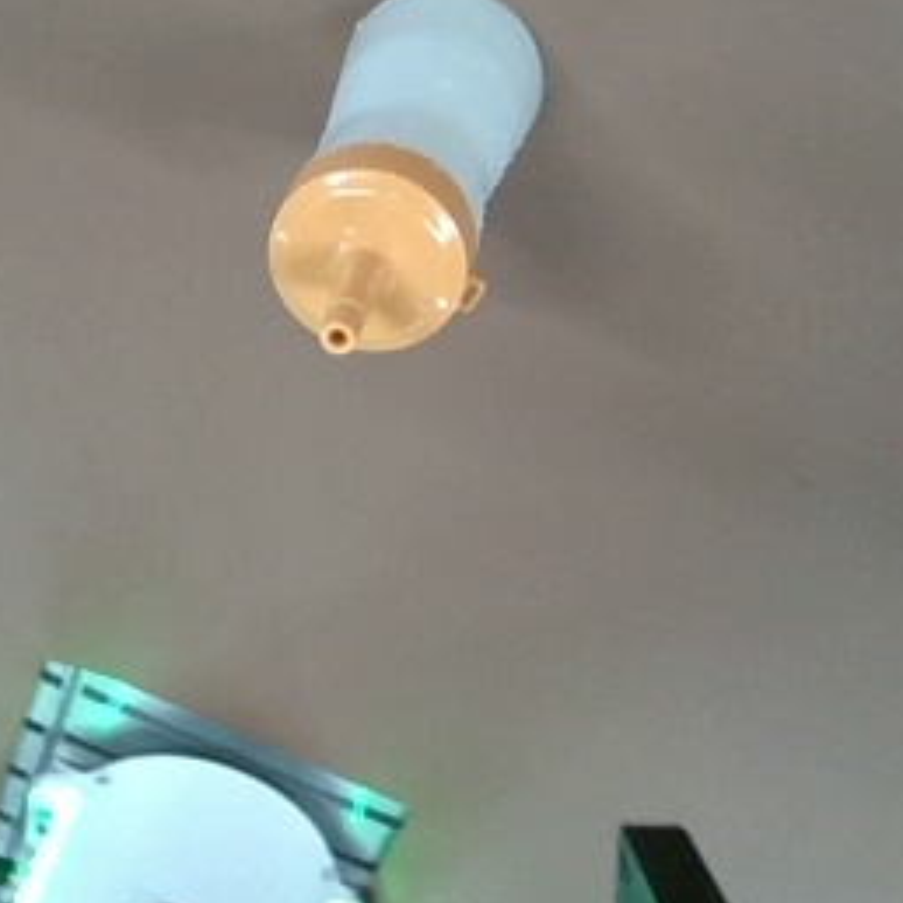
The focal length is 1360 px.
Q1. How wide is the ribbed orange plastic cap, so I know how far to open the claw? [cm] Just the number.
A1. 5.4

Q2. Please report the distance between the lens and the ribbed orange plastic cap. [cm] Just the number.
A2. 34.8

